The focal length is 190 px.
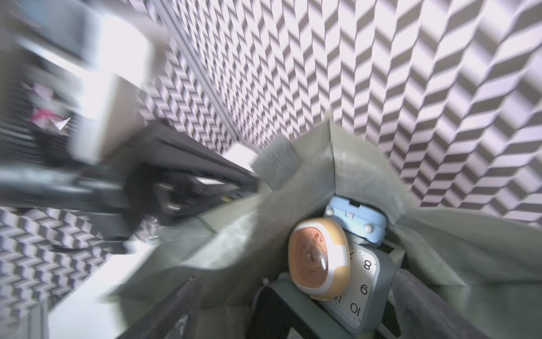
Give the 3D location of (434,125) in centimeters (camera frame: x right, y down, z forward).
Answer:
(20.2, -5.6, 24.3)

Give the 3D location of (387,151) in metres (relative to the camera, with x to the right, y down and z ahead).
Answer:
(0.182, -0.032, 0.311)

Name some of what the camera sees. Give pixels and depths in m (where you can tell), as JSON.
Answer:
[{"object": "pale blue clock", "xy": [355, 218], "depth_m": 0.196}, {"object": "square grey clock", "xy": [366, 281]}, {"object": "alarm clock", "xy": [316, 258]}]

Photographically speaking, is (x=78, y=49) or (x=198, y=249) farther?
(x=198, y=249)

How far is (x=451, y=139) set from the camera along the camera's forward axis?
0.786ft

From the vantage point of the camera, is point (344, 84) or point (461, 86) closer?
point (461, 86)

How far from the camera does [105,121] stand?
0.11 m

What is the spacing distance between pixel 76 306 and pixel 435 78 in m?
0.87

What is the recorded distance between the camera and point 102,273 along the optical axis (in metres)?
0.55

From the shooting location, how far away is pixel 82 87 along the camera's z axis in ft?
0.34

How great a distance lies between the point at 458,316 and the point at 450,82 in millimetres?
237

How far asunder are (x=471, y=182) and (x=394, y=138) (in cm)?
10.7

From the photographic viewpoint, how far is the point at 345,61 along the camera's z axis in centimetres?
27.0

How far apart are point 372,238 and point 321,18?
0.870 feet

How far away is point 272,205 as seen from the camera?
18.3 centimetres

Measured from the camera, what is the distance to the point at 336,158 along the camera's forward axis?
18.8 cm

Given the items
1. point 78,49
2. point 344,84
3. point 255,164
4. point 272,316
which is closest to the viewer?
point 272,316

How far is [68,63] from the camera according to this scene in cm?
9.6
